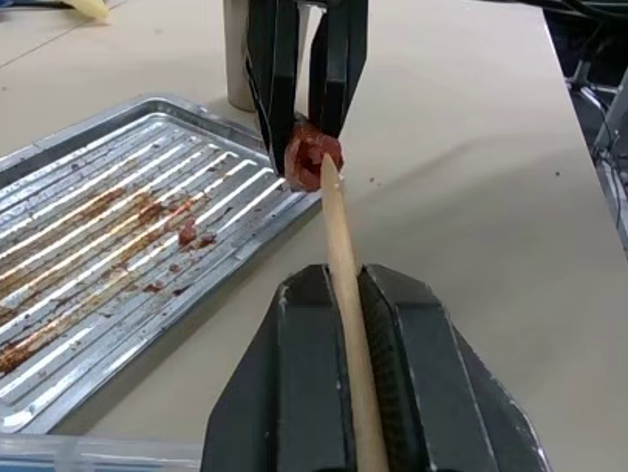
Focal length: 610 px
depth offset the spot at pixel (525, 288) relative to the spot at pixel (30, 364) ... 68 millimetres
viewer distance to the skewer at pixel (347, 279) ... 100 millimetres
farther-by the spot at pixel (542, 330) vs the spot at pixel (364, 362) ... 183 millimetres
relative depth the spot at pixel (396, 257) wrt the spot at pixel (279, 85) ... 69 millimetres
the spot at pixel (48, 358) vs the silver tray at pixel (40, 279) farther ... the silver tray at pixel (40, 279)
